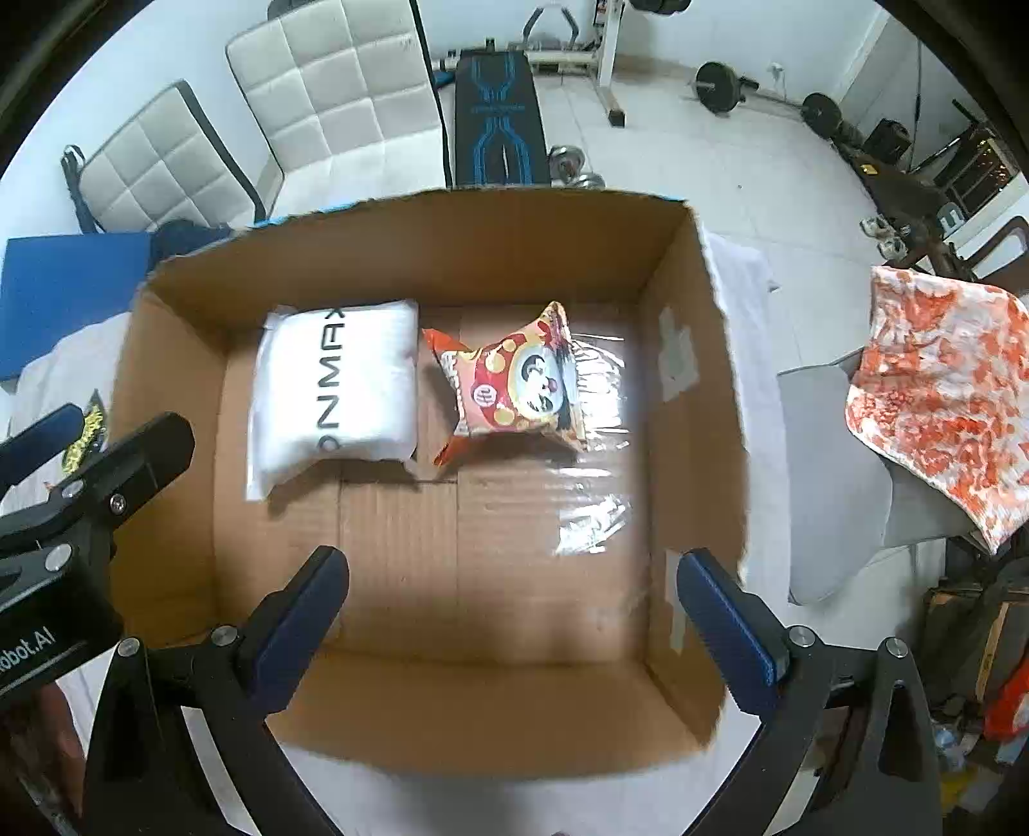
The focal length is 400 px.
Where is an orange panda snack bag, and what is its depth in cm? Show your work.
Position in the image: (516, 384)
Edges: (453, 388), (576, 374)
Apparent size = √((576 − 453)² + (388 − 374)²) = 124 px
True size ≈ 6.6 cm
Distance = focal length × true size ÷ apparent size = 400 × 6.6 ÷ 124 = 21.3 cm
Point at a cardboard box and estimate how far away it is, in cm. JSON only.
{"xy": [480, 648], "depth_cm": 21.9}
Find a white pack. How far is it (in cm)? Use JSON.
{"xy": [334, 375], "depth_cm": 19.2}
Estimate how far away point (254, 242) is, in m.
0.160
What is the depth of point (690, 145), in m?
1.152
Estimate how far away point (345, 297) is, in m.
0.229
